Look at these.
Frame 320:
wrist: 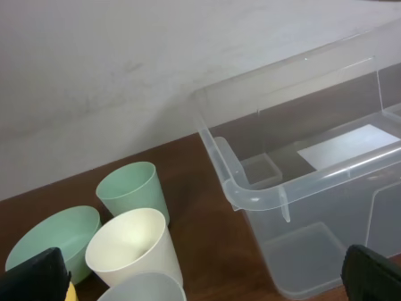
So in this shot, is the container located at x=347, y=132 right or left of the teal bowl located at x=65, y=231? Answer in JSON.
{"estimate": "right"}
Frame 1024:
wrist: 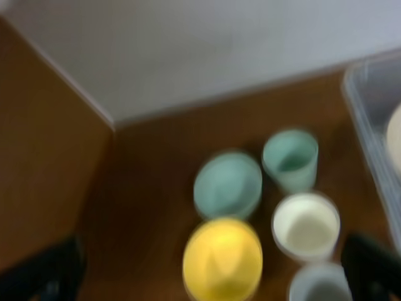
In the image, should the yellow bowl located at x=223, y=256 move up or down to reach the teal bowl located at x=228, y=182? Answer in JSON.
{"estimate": "up"}
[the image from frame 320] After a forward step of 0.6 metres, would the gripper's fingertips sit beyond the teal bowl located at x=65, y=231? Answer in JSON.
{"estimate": true}
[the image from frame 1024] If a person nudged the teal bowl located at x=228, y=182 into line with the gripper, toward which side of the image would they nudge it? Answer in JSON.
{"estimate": "left"}
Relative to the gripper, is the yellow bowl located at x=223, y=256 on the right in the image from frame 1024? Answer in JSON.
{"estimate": true}
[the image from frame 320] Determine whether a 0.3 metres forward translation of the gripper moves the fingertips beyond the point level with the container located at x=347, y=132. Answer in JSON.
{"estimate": false}
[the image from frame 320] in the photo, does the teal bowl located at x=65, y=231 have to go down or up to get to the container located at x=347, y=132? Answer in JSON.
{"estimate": "up"}
